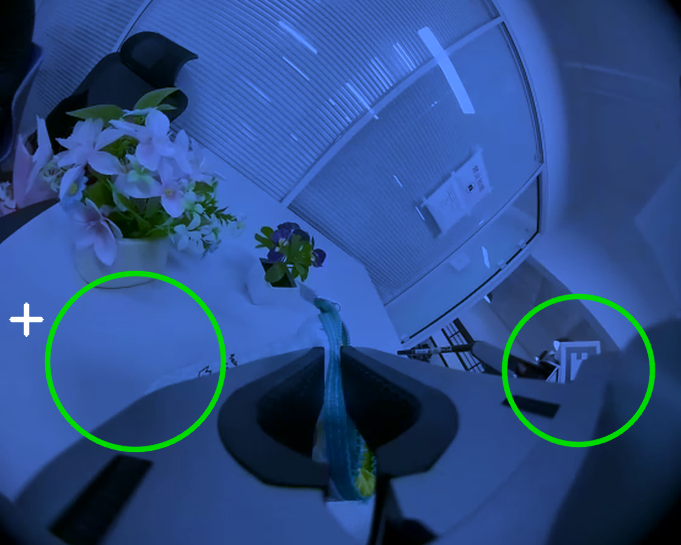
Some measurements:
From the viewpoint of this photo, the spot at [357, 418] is 94 millimetres away.
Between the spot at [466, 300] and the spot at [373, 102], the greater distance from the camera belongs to the spot at [466, 300].
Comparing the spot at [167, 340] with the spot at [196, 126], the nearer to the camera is the spot at [167, 340].
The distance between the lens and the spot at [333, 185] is 791 millimetres.
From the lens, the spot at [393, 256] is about 1163 millimetres away.
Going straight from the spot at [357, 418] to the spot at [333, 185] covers 849 millimetres.
